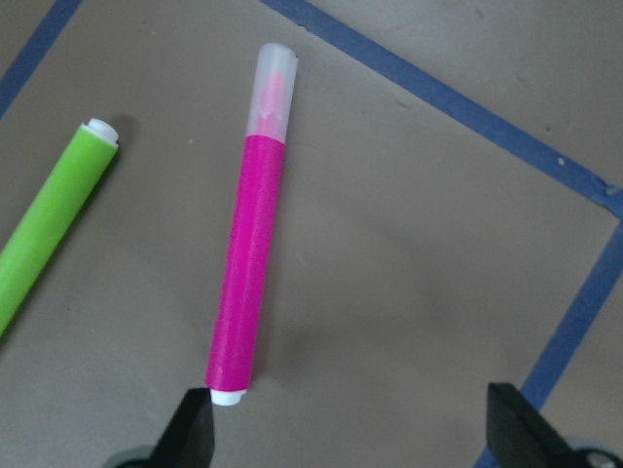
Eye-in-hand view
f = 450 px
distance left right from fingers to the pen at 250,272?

Left 1.4 inches

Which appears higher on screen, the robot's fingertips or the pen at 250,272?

The pen at 250,272

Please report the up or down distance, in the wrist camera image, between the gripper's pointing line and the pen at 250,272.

Up 1.7 inches

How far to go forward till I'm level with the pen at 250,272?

0.3 inches

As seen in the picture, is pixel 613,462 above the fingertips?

No

